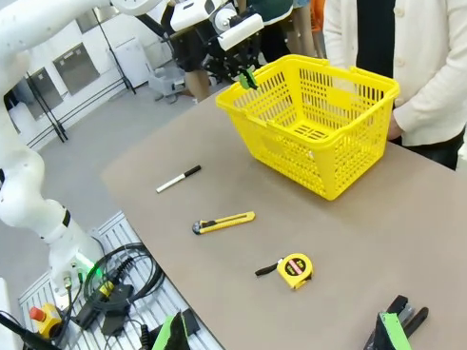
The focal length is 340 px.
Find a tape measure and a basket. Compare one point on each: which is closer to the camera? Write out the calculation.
Tape measure: at (294, 267), depth: about 61.7 cm
Basket: at (316, 119), depth: about 89.8 cm
Compare the depths: 61.7 < 89.8
Closer to the camera: tape measure
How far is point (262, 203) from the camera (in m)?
0.769
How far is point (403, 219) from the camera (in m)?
0.650
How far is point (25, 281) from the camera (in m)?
2.089
